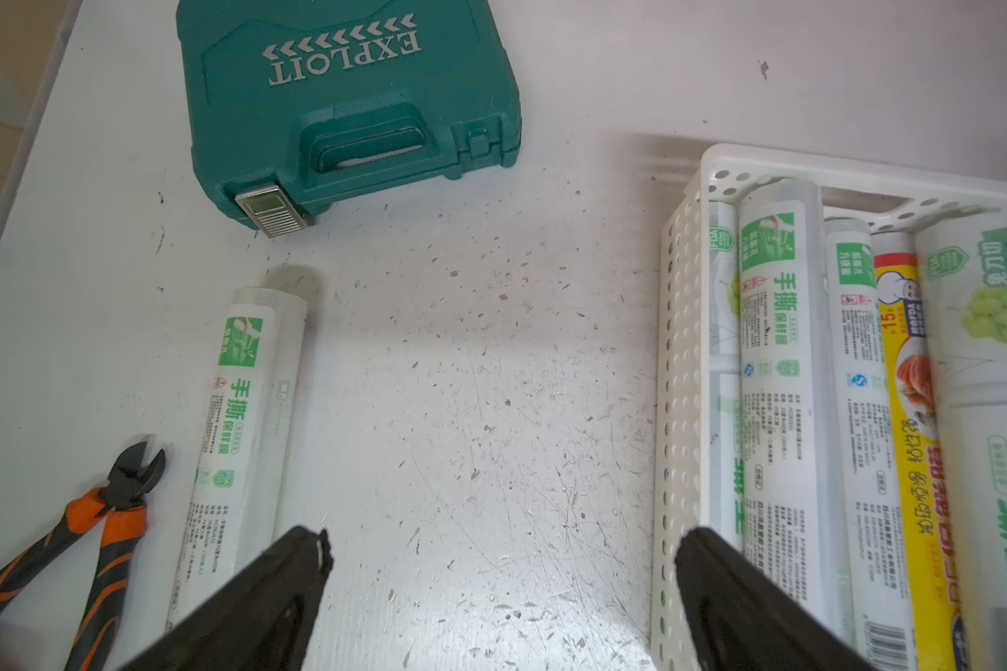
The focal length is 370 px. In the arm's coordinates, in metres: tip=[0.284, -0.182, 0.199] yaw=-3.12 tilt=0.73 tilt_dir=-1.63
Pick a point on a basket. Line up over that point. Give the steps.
Basket: at (897, 199)
Spot straight below the gripper: (484, 475)
Error right in the image ≈ 0.290 m
Error up in the image ≈ 0.176 m
Image right, in the arm's axes = (cos(yaw), sin(yaw)) = (cos(-3.12), sin(-3.12)) = (-1.000, -0.022)
Image up, in the arm's axes = (-sin(yaw), cos(yaw)) = (0.022, -1.000)
Move = error right × image right + error up × image up = 0.290 × (-1.000, -0.022) + 0.176 × (0.022, -1.000) = (-0.286, -0.182) m
Target = tip + move = (0.284, -0.182) + (-0.286, -0.182) = (-0.002, -0.364) m
Distance to move = √((-0.286)² + (-0.182)²) = 0.339 m
Lined up already (within 0.02 m)? 0.339 ≥ 0.02, so no
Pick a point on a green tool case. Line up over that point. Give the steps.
Green tool case: at (344, 99)
Spot straight below the gripper: (484, 475)
Error right in the image ≈ -0.106 m
Error up in the image ≈ 0.254 m
Image right, in the arm's axes = (cos(yaw), sin(yaw)) = (cos(-3.12), sin(-3.12)) = (-1.000, -0.022)
Image up, in the arm's axes = (-sin(yaw), cos(yaw)) = (0.022, -1.000)
Move = error right × image right + error up × image up = -0.106 × (-1.000, -0.022) + 0.254 × (0.022, -1.000) = (0.112, -0.252) m
Target = tip + move = (0.284, -0.182) + (0.112, -0.252) = (0.396, -0.434) m
Distance to move = √(0.112² + (-0.252)²) = 0.276 m
Lined up already (within 0.02 m)? 0.276 ≥ 0.02, so no
